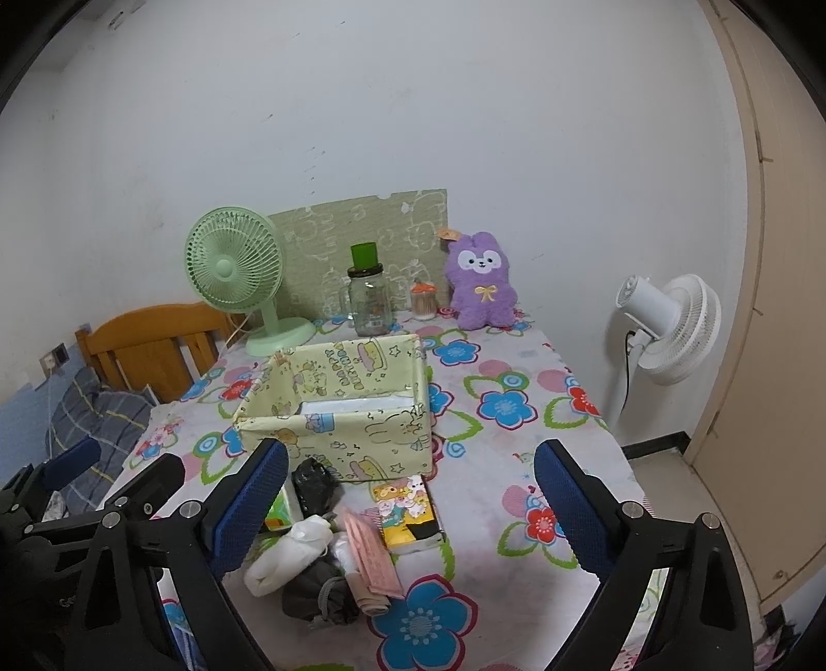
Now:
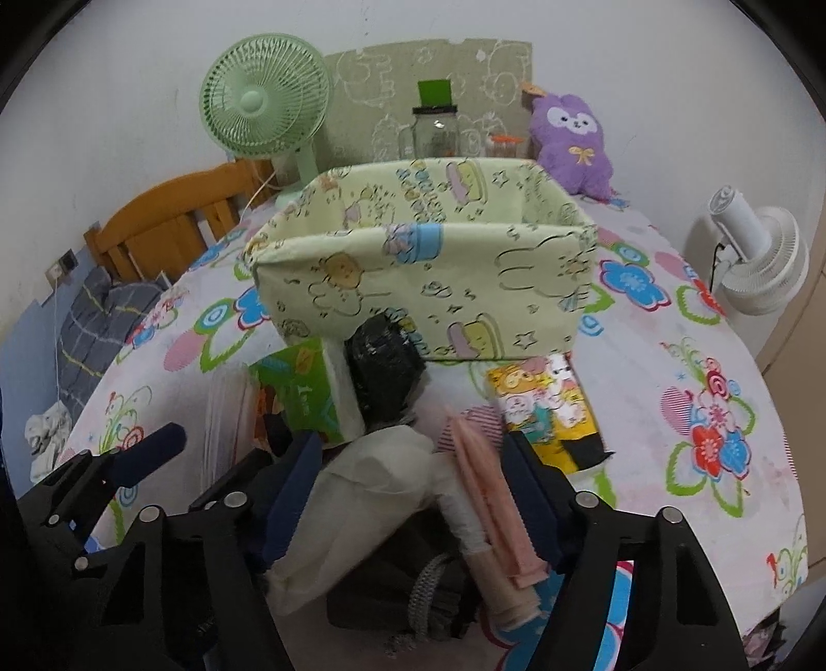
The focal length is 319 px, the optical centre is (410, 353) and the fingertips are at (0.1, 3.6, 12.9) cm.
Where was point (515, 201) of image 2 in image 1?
[407, 365]
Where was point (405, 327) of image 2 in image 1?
[325, 464]
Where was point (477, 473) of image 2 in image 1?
[356, 539]
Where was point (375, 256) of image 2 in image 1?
[302, 430]
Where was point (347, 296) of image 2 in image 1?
[291, 448]
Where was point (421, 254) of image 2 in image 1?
[325, 429]
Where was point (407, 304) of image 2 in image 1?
[324, 452]
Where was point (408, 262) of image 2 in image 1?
[320, 432]
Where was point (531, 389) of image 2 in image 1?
[394, 497]
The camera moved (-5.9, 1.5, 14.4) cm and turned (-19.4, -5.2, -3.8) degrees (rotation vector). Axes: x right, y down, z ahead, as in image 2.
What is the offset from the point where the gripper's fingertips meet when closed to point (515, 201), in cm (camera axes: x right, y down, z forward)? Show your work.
Same point in image 1: (407, 365)
Lens distortion: too large to triangulate
Depth ≈ 25.6 cm
Right of the camera ≈ 9.6 cm
Down from the camera ≈ -13.9 cm
From the fingertips = (right, down, depth) - fingertips = (9.6, -13.9, 25.6) - (0.1, 3.6, 12.9) = (9.5, -17.5, 12.7) cm
Between the fingers? no
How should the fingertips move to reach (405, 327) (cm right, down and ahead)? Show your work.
Same point in image 1: (325, 464)
Lens distortion: too large to triangulate
Depth ≈ 19.3 cm
Right of the camera = (x - centre x) * depth / focal length = (405 - 410) * 19.3 / 319 = -0.3 cm
Down from the camera = (y - centre y) * depth / focal length = (327 - 353) * 19.3 / 319 = -1.6 cm
From the fingertips = (right, down, depth) - fingertips = (-0.3, -1.6, 19.3) - (0.1, 3.6, 12.9) = (-0.4, -5.2, 6.4) cm
Between the fingers? no
